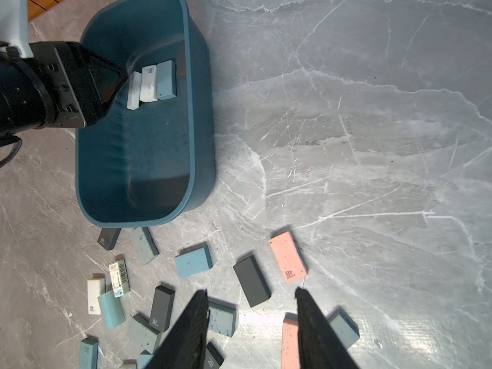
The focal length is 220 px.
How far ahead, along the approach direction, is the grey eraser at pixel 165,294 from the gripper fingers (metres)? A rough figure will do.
0.12 metres
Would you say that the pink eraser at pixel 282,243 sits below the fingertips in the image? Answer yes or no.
No
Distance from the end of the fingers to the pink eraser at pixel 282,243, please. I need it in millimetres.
144 millimetres
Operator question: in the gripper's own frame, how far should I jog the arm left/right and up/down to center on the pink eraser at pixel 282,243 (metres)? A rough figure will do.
Right 0.03 metres / down 0.08 metres
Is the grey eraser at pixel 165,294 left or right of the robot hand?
Left
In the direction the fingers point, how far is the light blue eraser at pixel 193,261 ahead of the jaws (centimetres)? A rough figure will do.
13 centimetres
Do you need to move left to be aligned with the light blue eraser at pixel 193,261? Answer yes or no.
Yes
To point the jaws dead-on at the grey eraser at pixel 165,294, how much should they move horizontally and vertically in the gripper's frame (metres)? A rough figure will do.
Left 0.11 metres / down 0.16 metres
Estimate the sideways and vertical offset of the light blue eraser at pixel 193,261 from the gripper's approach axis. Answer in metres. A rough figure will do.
Left 0.07 metres / down 0.12 metres
